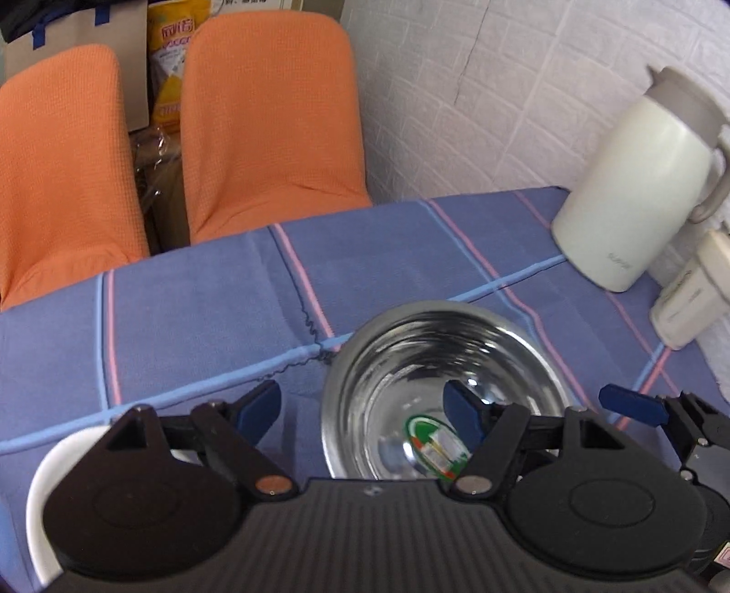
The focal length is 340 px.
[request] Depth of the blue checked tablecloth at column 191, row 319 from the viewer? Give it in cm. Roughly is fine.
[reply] 20
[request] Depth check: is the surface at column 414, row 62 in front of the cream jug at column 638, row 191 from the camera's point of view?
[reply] No
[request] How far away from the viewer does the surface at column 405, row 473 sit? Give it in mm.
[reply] 164
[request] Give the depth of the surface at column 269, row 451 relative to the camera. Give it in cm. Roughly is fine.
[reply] 16
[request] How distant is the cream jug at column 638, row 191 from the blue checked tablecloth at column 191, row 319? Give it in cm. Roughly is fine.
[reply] 40
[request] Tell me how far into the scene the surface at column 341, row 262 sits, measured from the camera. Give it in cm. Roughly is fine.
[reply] 26
